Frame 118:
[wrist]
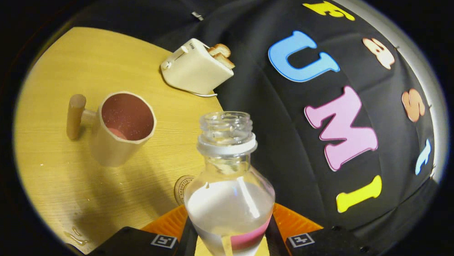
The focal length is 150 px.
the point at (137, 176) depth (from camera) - 21.2cm
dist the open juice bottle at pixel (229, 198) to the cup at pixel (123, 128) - 22.6cm
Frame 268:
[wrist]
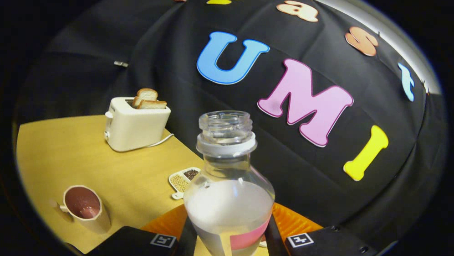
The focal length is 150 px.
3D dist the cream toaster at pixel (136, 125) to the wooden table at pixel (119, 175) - 18.1cm
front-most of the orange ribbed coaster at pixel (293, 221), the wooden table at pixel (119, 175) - The orange ribbed coaster
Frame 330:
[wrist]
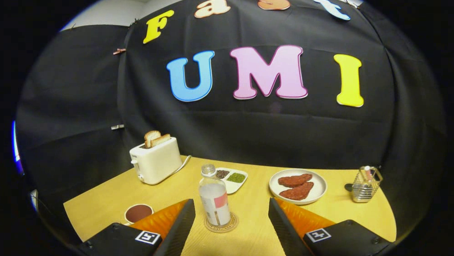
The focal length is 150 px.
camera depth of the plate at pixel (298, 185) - 42.9cm
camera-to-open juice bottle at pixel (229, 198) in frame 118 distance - 7.8cm
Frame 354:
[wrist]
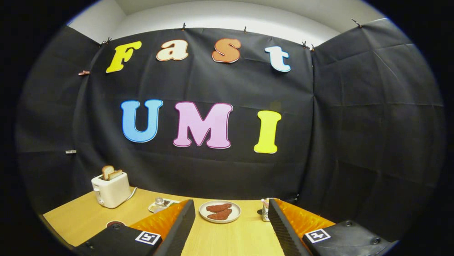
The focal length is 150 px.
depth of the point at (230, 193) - 87.0cm
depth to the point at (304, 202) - 86.2cm
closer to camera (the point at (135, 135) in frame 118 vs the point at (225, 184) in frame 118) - The point at (225, 184) in frame 118
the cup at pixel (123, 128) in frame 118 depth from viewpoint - 20.9cm
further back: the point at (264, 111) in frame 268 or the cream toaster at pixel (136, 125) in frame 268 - The point at (264, 111) in frame 268
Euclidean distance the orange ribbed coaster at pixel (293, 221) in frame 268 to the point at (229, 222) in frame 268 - 5.3cm
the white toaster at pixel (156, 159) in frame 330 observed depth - 52.9cm
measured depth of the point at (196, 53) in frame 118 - 35.8cm
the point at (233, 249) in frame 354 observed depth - 33.7cm
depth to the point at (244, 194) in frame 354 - 87.8cm
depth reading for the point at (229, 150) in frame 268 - 7.8cm
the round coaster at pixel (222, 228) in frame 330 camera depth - 28.2cm
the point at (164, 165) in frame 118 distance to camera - 27.4cm
